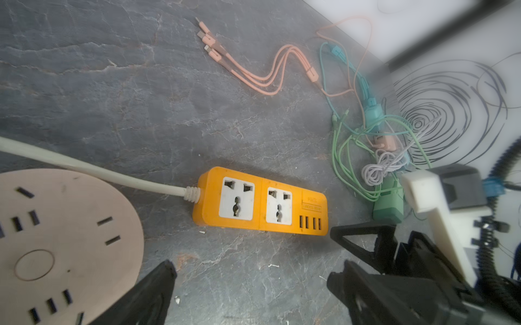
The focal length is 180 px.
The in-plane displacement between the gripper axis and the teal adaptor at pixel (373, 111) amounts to 24.5cm right and 1.2cm up.
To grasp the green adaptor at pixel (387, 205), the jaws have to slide right.
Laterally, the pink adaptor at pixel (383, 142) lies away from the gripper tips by 28.2cm right.
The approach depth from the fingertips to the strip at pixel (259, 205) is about 8.3cm.
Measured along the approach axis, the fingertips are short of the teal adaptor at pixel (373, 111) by 32.2cm.
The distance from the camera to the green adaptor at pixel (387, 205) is 32.7cm.
